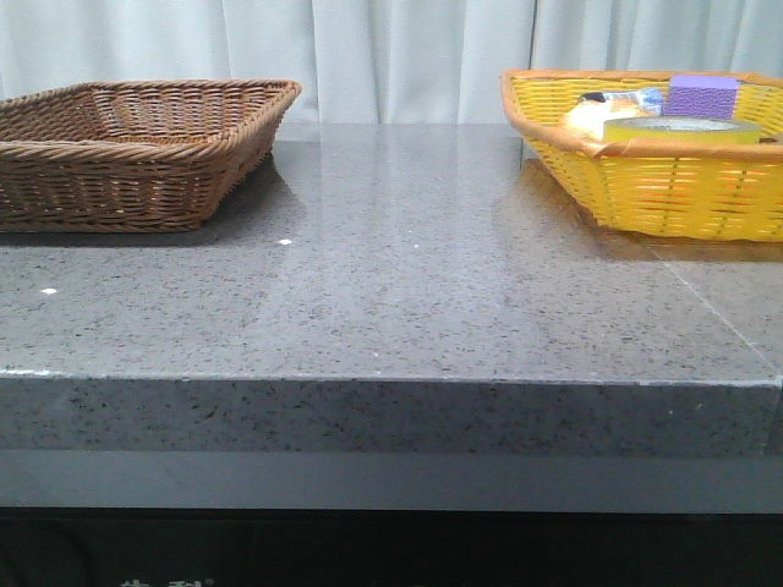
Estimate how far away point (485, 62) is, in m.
0.800
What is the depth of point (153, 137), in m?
0.662
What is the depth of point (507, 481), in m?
0.296
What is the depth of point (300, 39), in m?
0.802
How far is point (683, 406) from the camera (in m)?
0.252
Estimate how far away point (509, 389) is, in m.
0.251
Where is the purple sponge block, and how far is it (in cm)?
(684, 95), 59.2 cm
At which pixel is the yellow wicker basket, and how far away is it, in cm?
(718, 188), 34.4 cm
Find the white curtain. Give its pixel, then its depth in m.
(350, 61), 0.799 m
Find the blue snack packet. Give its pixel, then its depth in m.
(649, 100), 0.634 m
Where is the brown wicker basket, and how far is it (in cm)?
(89, 155), 35.2 cm
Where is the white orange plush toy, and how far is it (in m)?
(586, 118), 0.583 m
